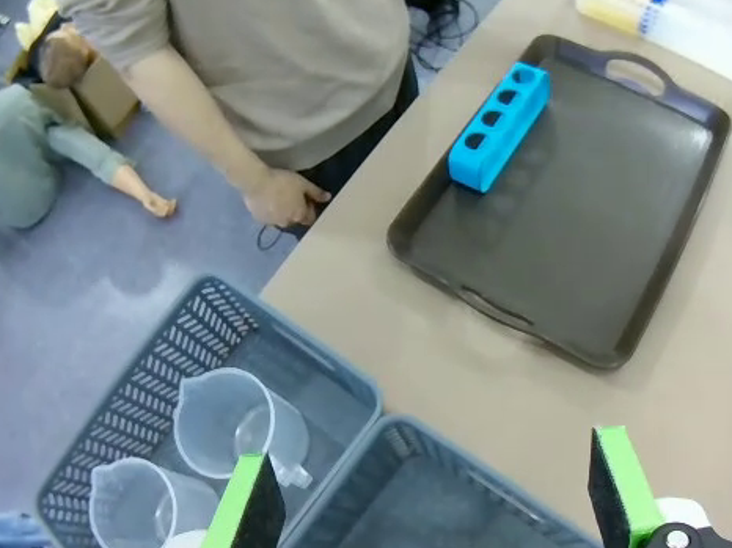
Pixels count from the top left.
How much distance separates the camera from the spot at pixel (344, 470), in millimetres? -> about 417 millimetres
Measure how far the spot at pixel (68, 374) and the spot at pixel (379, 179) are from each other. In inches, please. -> about 61.2 inches
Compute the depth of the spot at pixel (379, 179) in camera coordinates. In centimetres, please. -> about 68.7 centimetres
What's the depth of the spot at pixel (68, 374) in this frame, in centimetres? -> about 175.2 centimetres
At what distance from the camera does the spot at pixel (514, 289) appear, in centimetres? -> about 58.7 centimetres
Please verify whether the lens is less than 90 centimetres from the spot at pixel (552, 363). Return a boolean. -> true
